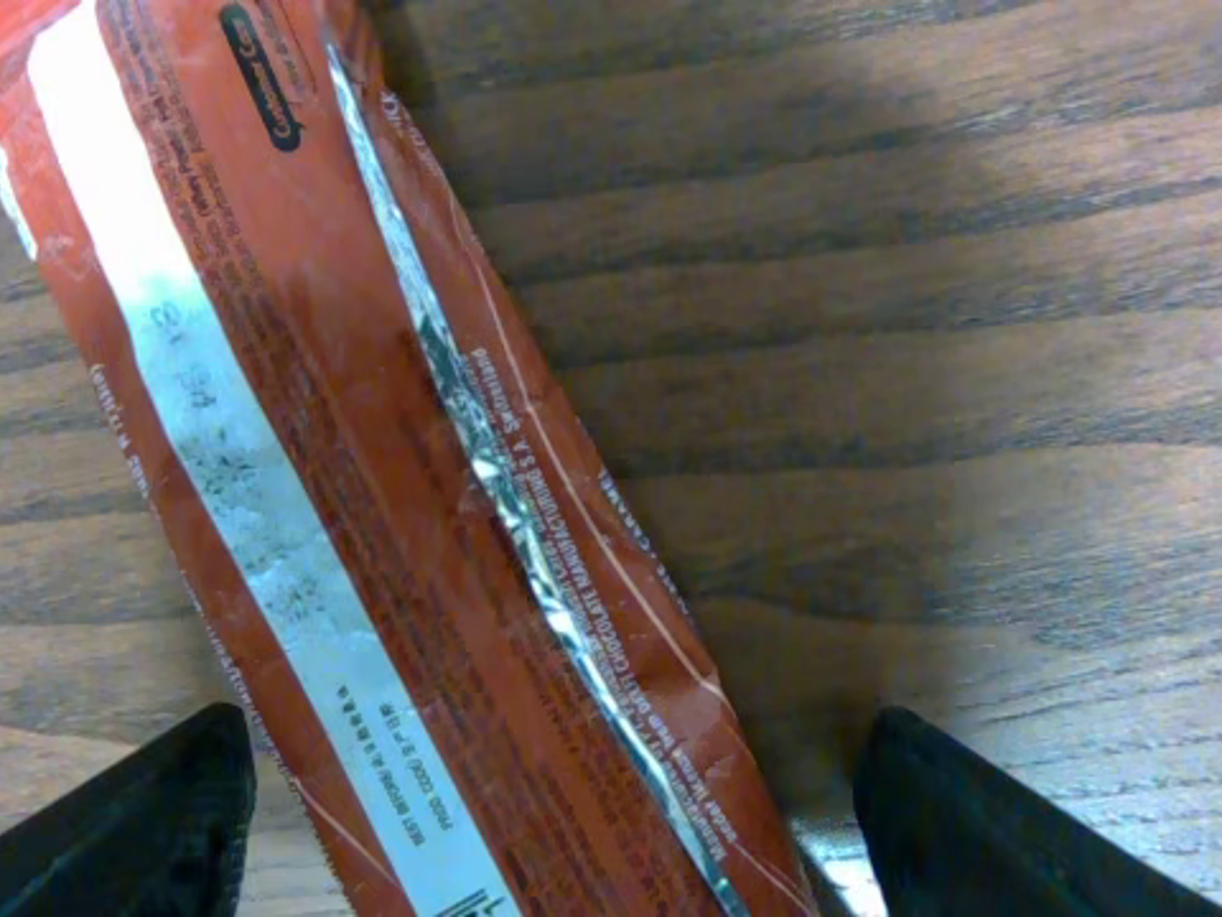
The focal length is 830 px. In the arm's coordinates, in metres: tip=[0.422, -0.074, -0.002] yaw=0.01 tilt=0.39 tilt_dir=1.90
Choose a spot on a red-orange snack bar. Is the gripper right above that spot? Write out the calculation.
Red-orange snack bar: pixel (472, 666)
Going straight down, the gripper lands at: (552, 728)
Offset right in the picture: about -0.006 m
Offset up in the picture: about 0.014 m
Picture right, in the arm's axes = (cos(yaw), sin(yaw)) = (cos(0.01), sin(0.01)) = (1.000, 0.010)
Picture up, in the arm's axes = (-sin(yaw), cos(yaw)) = (-0.010, 1.000)
Move = offset right * picture right + offset up * picture up = -0.006 * (1.000, 0.010) + 0.014 * (-0.010, 1.000) = (-0.006, 0.014) m
Goal = tip + move = (0.422, -0.074) + (-0.006, 0.014) = (0.416, -0.060) m
Length of the move = sqrt((-0.006)^2 + 0.014^2) = 0.015 m
Lined up (within 0.02 m)? 0.015 < 0.02, so yes
